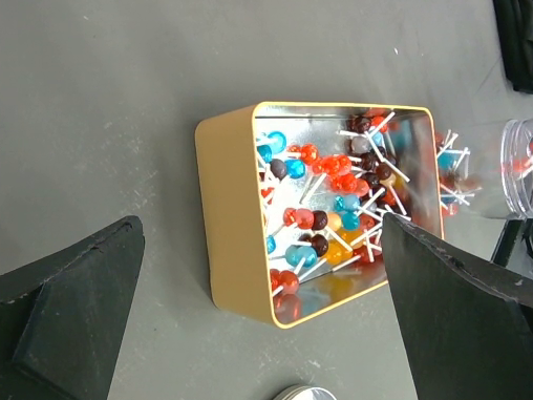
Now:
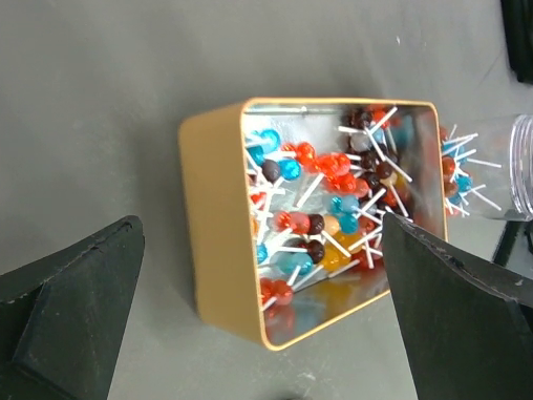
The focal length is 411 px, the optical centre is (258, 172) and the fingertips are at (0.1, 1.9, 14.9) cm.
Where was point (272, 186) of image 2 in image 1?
[279, 182]
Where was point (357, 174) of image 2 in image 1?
[358, 175]
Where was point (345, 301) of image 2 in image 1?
[348, 292]
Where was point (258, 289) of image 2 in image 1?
[269, 277]
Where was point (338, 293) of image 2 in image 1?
[341, 285]
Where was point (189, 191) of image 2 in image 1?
[204, 187]
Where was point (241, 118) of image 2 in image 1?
[253, 119]
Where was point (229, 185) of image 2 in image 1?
[242, 179]
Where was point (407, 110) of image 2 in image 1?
[405, 115]
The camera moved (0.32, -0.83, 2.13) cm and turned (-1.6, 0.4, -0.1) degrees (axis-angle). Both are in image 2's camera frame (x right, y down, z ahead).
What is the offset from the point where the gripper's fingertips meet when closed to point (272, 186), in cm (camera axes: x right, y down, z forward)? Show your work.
In image 1: (279, 182)
Lens distortion: small
Without the rotation = (279, 182) rotated by (1.6, -0.4, 0.1) degrees = (276, 171)
Parallax in y = 171 - 186 = -15 px
Pixels from centre = 171 - 172 = -1 px
Depth = (focal length * move down - pixels from centre * move ahead) / parallax = (411 * (-0.83) - (-1) * 2.13) / (-15) = (-341.13 - (-2.13)) / (-15) = -339 / (-15) = 22.6 cm
Right of the camera = (x - centre x) * depth / focal length = (272 - 258) * 22.6 / 411 = 0.8 cm
Down from the camera = (y - centre y) * depth / focal length = (186 - 172) * 22.6 / 411 = 0.8 cm
Offset = (right, down, depth) - fingertips = (0.8, 0.8, 22.6) - (0.1, 1.9, 14.9) = (0.7, -1.1, 7.7) cm
If I closed now, would that point be between the fingertips? no
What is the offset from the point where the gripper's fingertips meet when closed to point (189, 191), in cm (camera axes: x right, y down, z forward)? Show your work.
In image 1: (204, 187)
Lens distortion: small
Without the rotation = (204, 187) rotated by (1.6, -0.4, 0.1) degrees = (201, 175)
Parallax in y = 175 - 191 = -16 px
Pixels from centre = 175 - 172 = 3 px
Depth = (focal length * move down - pixels from centre * move ahead) / parallax = (411 * (-0.83) - 3 * 2.13) / (-16) = (-341.13 - 6.39) / (-16) = -347.52 / (-16) = 21.7 cm
Right of the camera = (x - centre x) * depth / focal length = (189 - 258) * 21.7 / 411 = -3.6 cm
Down from the camera = (y - centre y) * depth / focal length = (191 - 172) * 21.7 / 411 = 1.0 cm
Offset = (right, down, depth) - fingertips = (-3.6, 1.0, 21.7) - (0.1, 1.9, 14.9) = (-3.7, -0.9, 6.8) cm
If I closed now, would that point be between the fingertips? no
